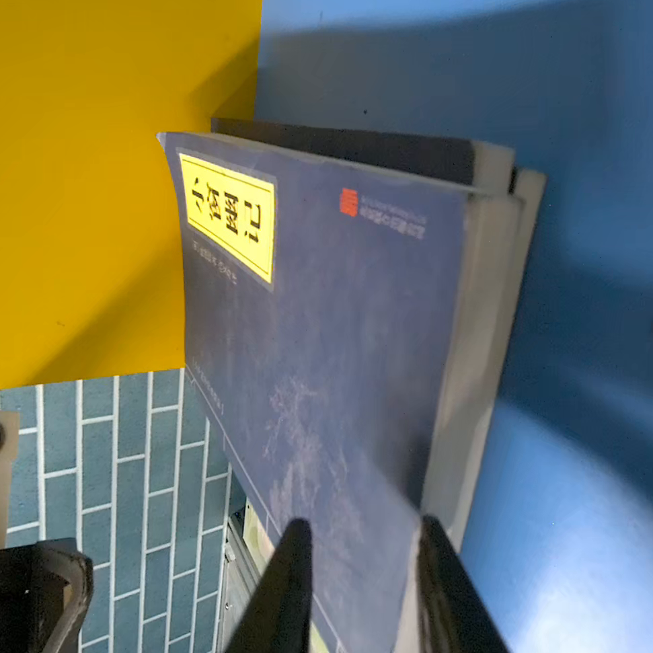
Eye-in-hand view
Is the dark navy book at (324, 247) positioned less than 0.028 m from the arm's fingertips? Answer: no
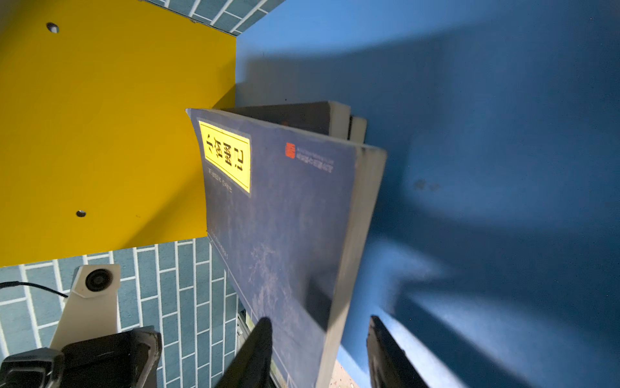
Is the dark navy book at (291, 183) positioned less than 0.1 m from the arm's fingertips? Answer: yes
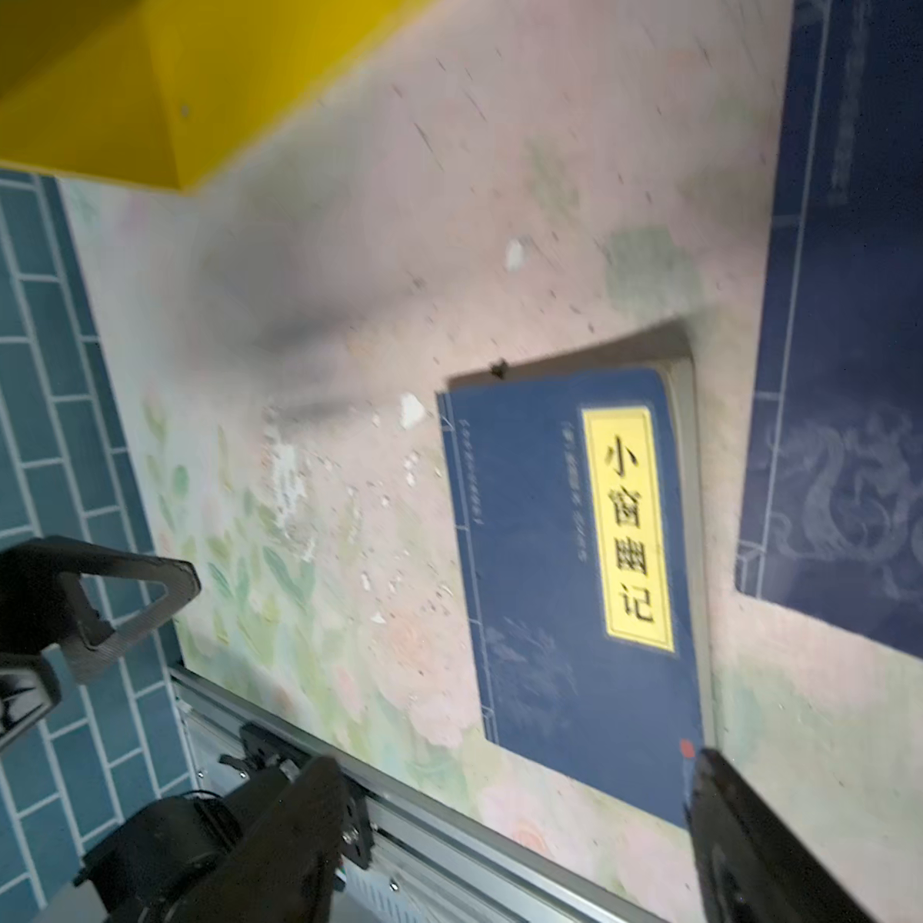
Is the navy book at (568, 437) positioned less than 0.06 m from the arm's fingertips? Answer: no
